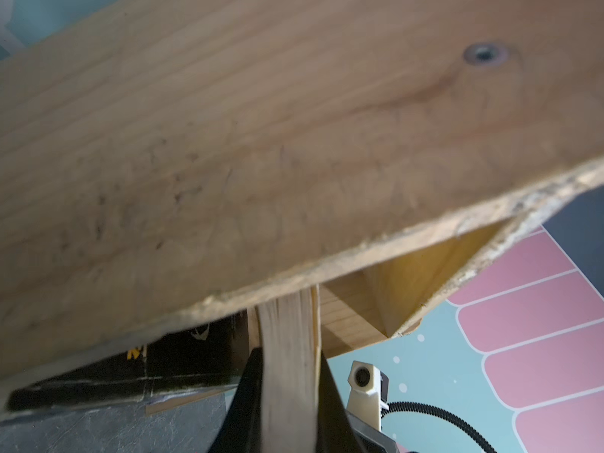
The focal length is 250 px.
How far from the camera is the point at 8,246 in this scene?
0.249 feet

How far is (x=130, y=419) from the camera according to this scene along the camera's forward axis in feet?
1.262

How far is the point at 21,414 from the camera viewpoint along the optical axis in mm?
78

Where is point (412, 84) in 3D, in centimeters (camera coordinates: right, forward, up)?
(2.8, 6.5, 3.4)

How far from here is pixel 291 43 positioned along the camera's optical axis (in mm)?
85

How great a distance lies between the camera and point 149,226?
0.067 meters

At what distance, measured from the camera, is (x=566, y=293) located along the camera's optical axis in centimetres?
64.8

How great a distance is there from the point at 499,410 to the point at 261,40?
79.9cm

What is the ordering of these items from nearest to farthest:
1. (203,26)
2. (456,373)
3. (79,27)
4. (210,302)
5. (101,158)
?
1. (210,302)
2. (101,158)
3. (203,26)
4. (79,27)
5. (456,373)

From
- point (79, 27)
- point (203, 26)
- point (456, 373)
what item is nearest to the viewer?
point (203, 26)

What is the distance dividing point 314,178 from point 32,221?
0.310 feet

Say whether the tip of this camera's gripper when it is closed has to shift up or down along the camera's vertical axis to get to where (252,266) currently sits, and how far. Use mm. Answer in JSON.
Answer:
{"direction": "up", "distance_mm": 40}

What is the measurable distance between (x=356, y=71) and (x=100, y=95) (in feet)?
0.351

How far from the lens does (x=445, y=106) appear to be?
0.061 metres

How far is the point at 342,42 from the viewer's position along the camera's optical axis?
79 mm

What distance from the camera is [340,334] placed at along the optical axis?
40.5 cm

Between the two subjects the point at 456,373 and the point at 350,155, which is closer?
the point at 350,155

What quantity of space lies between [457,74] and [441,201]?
0.034 metres

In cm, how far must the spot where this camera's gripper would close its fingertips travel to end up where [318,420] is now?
3.6

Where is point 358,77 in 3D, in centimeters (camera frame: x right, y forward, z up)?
(1.6, 7.1, 3.9)

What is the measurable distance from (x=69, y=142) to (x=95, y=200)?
0.038 m

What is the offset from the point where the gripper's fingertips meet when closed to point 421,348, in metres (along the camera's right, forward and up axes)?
(0.303, 0.567, -0.236)

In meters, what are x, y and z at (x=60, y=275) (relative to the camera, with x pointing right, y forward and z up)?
(-0.068, 0.067, -0.013)

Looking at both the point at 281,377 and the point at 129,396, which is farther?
the point at 129,396

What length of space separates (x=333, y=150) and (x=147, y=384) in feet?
0.476

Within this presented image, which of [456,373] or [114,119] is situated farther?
[456,373]

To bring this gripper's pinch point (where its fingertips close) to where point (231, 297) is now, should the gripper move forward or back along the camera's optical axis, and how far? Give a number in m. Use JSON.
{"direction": "back", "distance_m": 0.040}
